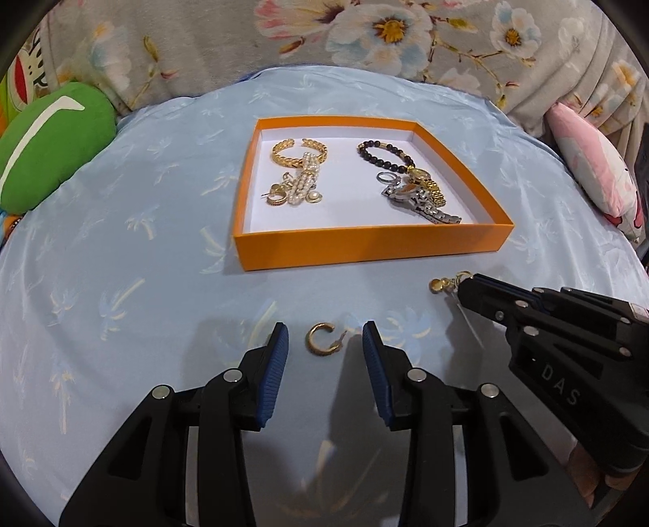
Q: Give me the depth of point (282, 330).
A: 11.2 cm from the camera.
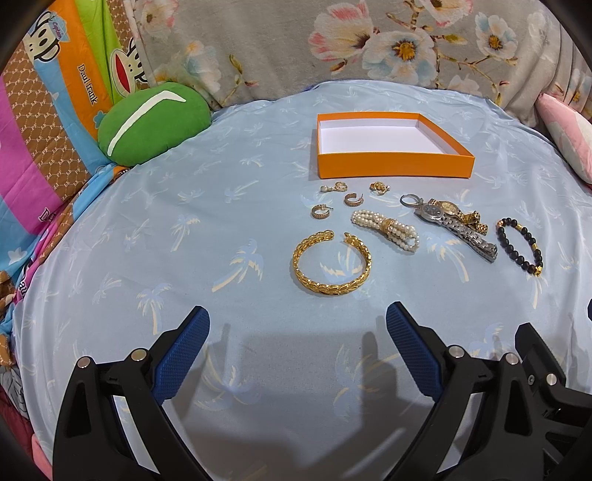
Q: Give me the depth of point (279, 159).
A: 32.4 cm from the camera.
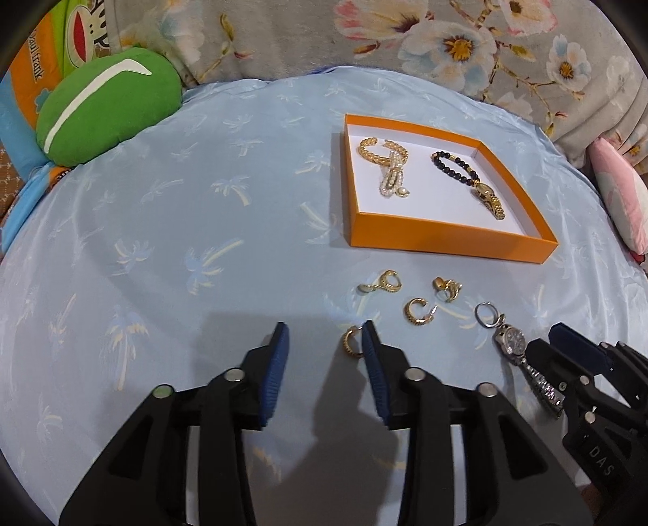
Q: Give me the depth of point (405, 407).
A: 6.4 cm from the camera.
